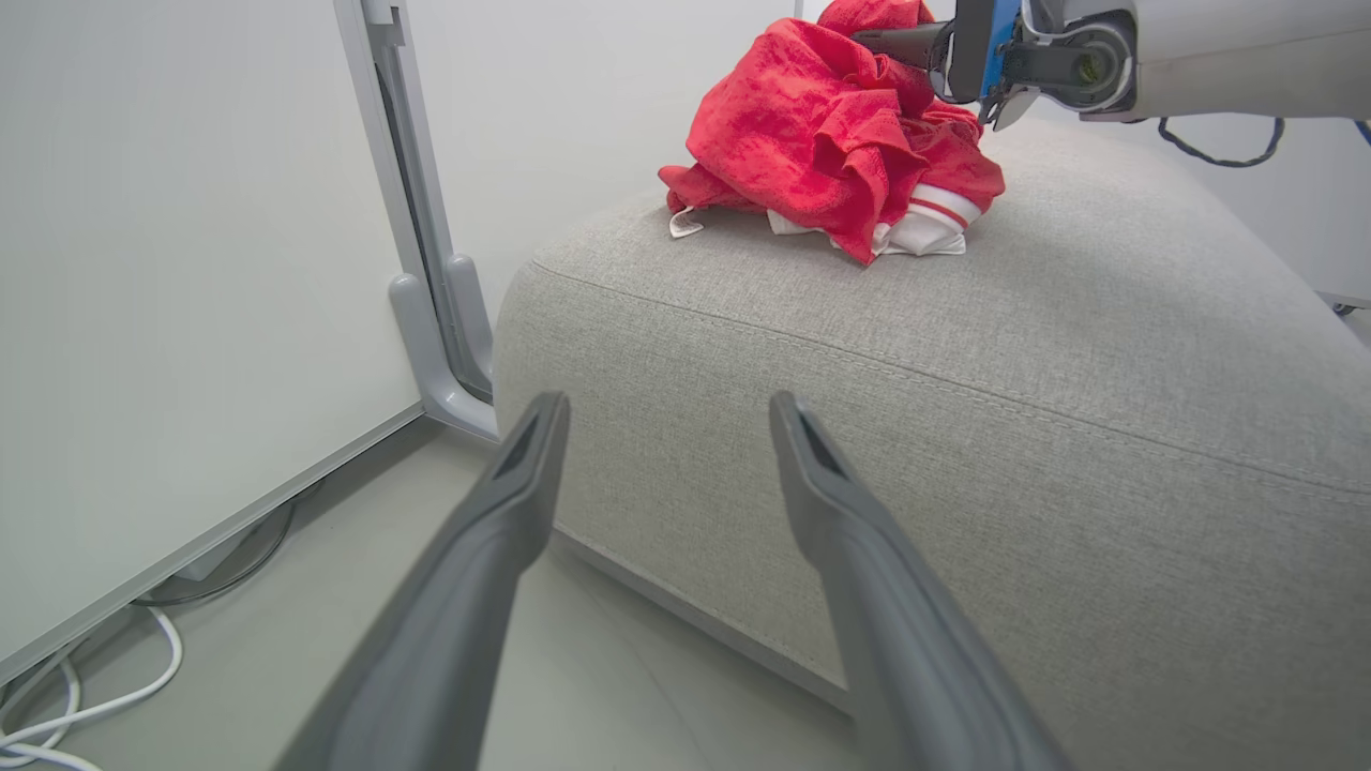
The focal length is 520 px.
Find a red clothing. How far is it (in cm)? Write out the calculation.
Pixel: (835, 129)
Opposite edges: (690, 132), (981, 132)
Size in pixels = 981 − 690 = 291 px
Real size ≈ 17.3 cm
Depth = focal length × real size / size in pixels = 520 × 17.3 / 291 = 30.9 cm
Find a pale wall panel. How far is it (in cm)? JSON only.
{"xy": [160, 267], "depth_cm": 40.6}
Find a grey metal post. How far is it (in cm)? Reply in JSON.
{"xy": [428, 267], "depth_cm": 63.9}
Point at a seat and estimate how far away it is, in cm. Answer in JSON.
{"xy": [965, 353], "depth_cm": 25.2}
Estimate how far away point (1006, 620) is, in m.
0.247
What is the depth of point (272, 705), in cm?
43.2
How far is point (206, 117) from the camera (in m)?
0.404
